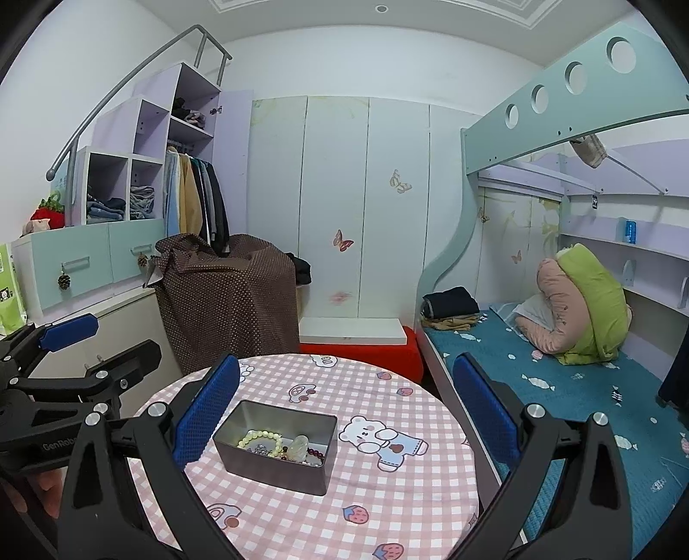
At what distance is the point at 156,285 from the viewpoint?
0.929m

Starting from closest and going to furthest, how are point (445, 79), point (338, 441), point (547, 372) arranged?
point (338, 441) → point (547, 372) → point (445, 79)

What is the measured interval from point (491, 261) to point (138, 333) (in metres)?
1.980

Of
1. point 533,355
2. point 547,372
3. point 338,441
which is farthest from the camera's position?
point 533,355

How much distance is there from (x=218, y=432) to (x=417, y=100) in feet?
6.118

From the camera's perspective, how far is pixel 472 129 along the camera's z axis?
1251 millimetres

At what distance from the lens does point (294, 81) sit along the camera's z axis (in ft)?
4.518

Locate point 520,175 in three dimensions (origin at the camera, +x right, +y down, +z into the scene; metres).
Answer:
(1.180, -0.701, 1.398)

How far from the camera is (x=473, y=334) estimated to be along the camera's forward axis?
1.310 metres

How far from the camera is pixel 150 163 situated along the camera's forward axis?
0.907m

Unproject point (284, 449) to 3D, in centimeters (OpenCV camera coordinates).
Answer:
(-8.5, 24.1, 31.7)

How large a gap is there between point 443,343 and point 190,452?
4.372 ft

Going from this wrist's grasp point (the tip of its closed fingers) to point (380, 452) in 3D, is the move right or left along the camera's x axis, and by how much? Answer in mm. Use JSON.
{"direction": "right", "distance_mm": 51}

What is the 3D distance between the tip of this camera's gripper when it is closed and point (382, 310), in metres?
1.598

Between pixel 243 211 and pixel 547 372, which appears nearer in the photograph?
pixel 547 372

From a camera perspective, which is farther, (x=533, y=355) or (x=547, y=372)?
(x=533, y=355)

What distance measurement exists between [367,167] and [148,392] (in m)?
1.644

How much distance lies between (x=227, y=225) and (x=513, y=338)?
5.828ft

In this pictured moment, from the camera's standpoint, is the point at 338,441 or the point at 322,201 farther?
the point at 322,201

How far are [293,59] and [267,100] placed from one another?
1.214 ft

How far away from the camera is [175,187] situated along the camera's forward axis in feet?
3.393

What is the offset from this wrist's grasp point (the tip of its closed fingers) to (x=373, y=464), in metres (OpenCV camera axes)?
(0.039, 0.217, 0.173)

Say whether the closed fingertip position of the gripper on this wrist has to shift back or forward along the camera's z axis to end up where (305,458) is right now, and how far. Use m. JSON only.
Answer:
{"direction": "forward", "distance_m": 0.173}

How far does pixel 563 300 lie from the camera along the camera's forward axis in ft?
3.228

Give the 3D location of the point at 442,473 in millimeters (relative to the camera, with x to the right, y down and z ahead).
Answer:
(132, 260, 271)

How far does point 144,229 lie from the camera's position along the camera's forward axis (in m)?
0.907

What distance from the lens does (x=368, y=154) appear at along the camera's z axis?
1487 millimetres
